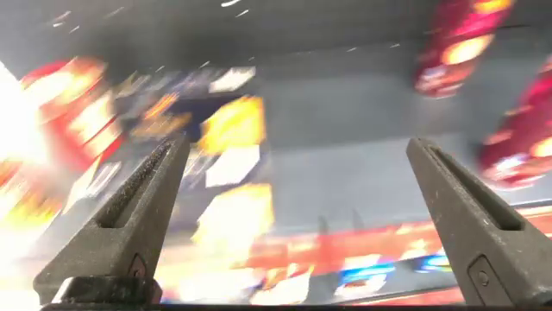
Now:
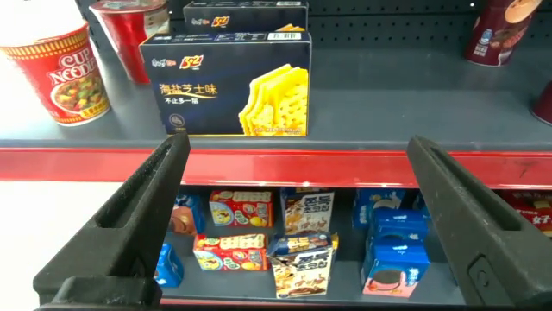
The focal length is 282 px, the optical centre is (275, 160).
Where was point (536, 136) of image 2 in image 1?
hidden
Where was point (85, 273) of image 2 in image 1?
on the gripper
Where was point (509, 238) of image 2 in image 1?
on the gripper
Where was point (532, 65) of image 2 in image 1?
[476, 91]
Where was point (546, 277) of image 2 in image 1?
on the gripper
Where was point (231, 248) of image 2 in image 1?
hidden
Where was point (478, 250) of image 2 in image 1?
on the gripper
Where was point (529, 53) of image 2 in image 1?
[473, 73]
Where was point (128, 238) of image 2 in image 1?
on the gripper
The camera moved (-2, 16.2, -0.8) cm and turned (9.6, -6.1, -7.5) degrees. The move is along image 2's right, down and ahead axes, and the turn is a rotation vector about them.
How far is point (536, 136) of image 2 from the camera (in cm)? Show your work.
In image 1: hidden, so can't triangulate
Depth ≈ 31.5 cm
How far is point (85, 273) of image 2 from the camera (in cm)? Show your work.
In image 1: it moves with the camera, so can't triangulate
Depth ≈ 6.5 cm
